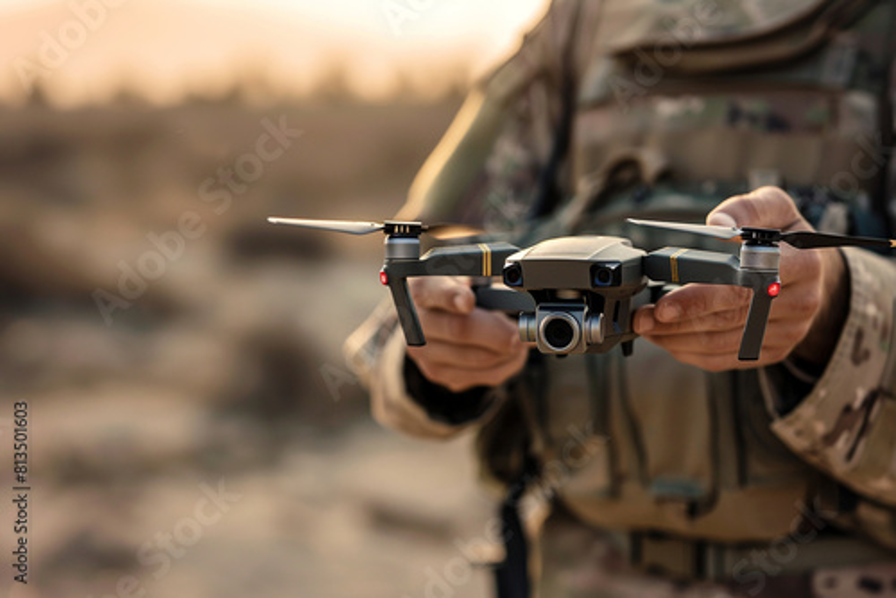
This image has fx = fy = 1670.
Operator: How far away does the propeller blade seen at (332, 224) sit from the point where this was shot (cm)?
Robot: 110.9 centimetres
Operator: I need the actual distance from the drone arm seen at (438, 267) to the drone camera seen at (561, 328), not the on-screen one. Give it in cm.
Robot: 9.5 centimetres
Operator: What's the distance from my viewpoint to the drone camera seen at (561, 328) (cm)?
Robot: 102.4 centimetres
